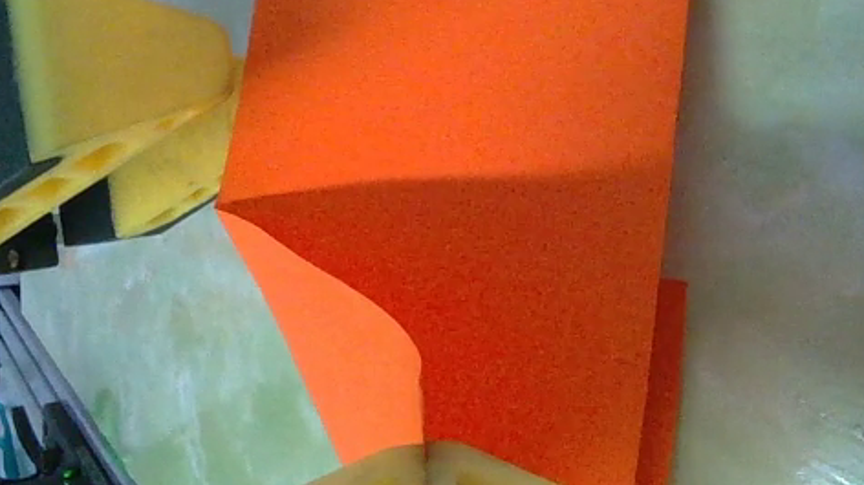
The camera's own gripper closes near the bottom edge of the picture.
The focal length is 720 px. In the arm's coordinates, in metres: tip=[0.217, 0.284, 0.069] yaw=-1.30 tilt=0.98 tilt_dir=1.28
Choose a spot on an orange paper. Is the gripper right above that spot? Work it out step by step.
Orange paper: at (458, 112)
Spot straight below the gripper: (611, 422)
Error right in the image: about -0.026 m
Error up in the image: about 0.054 m
Image right, in the arm's axes = (cos(yaw), sin(yaw)) = (cos(-1.30), sin(-1.30)) = (0.267, -0.964)
Image up, in the arm's axes = (-sin(yaw), cos(yaw)) = (0.964, 0.267)
Move = error right * image right + error up * image up = -0.026 * (0.267, -0.964) + 0.054 * (0.964, 0.267) = (0.045, 0.039) m
Target = tip + move = (0.217, 0.284) + (0.045, 0.039) = (0.262, 0.323) m
Distance to move = sqrt(0.045^2 + 0.039^2) = 0.060 m
Lined up (within 0.02 m)? 0.060 >= 0.02, so no
